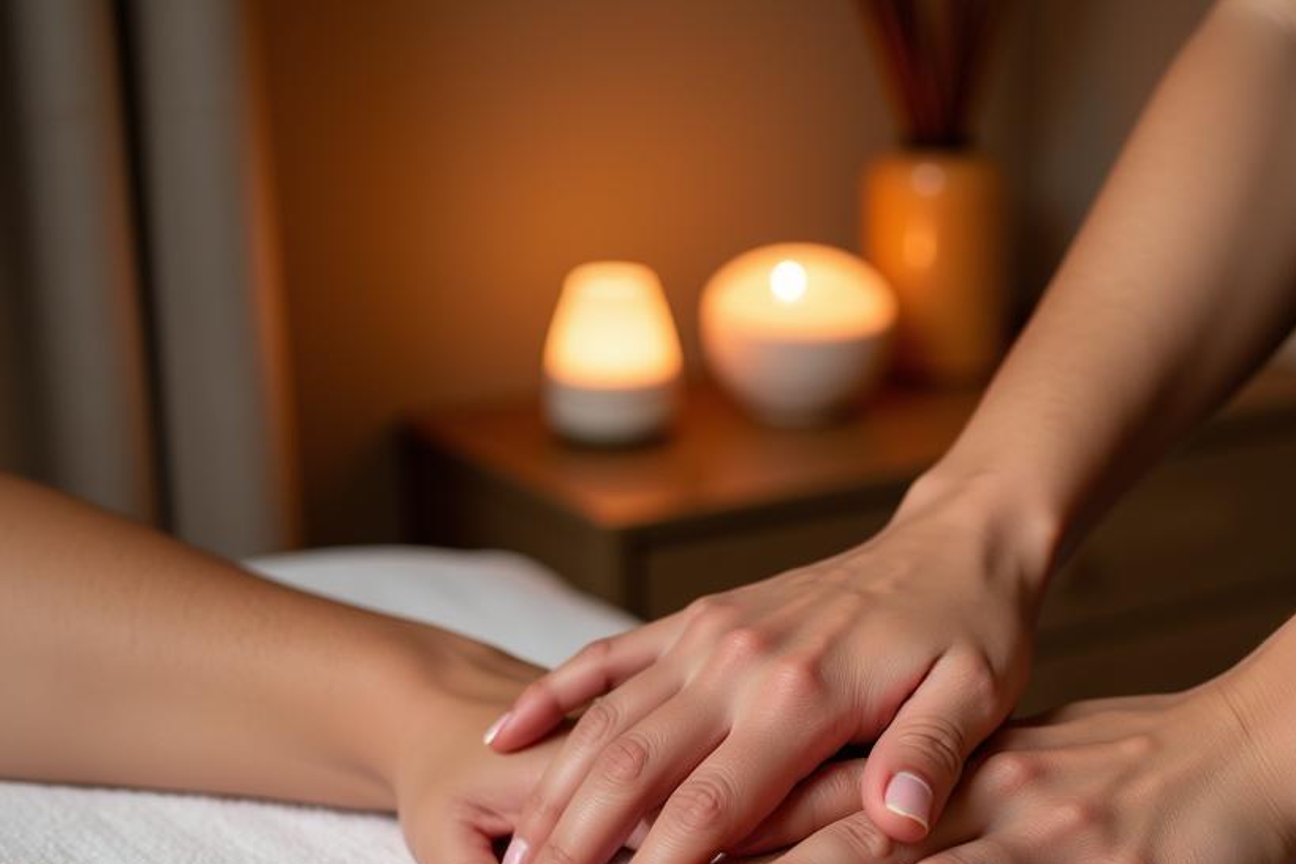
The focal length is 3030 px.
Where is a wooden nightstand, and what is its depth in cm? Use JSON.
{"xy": [861, 466], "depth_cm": 158.1}
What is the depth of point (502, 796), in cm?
101.4
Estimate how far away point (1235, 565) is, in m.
1.71
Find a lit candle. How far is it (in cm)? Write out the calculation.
Position in the image: (796, 331)
Edge pixels: (701, 337), (893, 325)
Span in pixels = sqrt((893 - 701)^2 + (337 - 325)^2) = 192 px
Physical span ≈ 10.3 cm
Distance = focal length * physical span / span in pixels = 3030 * 10.3 / 192 = 162.5 cm
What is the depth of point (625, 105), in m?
1.70
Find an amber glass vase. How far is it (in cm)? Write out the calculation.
Position in the image: (940, 260)
Edge pixels: (924, 149), (959, 380)
Span in pixels = sqrt((959 - 924)^2 + (380 - 149)^2) = 234 px
Physical span ≈ 13.3 cm
Distance = focal length * physical span / span in pixels = 3030 * 13.3 / 234 = 172.2 cm
